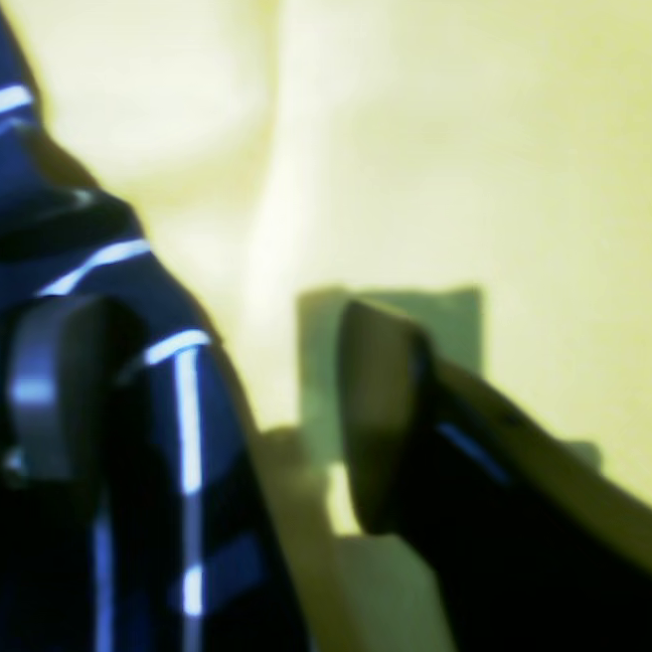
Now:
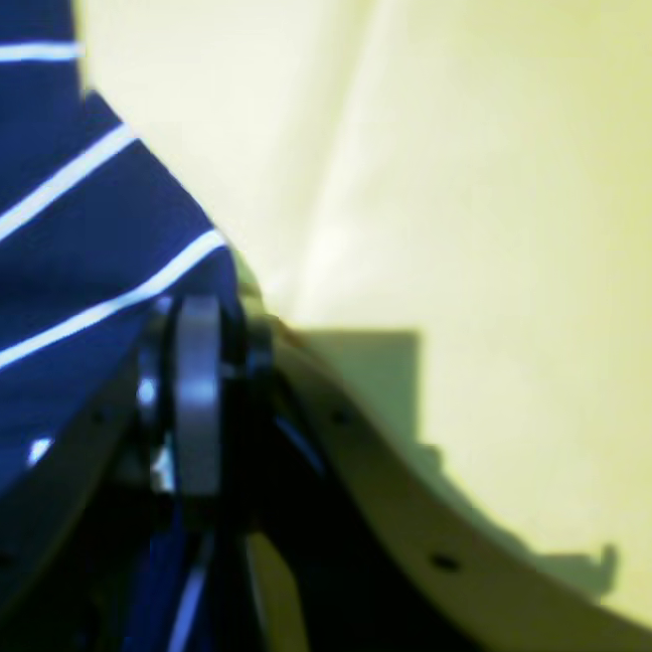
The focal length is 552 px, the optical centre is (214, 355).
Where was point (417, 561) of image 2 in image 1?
on the gripper
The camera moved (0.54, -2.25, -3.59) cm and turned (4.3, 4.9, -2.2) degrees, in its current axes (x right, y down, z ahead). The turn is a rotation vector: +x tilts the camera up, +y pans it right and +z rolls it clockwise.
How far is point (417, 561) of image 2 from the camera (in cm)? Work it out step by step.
Same point in image 1: it moves with the camera, so can't triangulate
Depth ≈ 5.7 cm
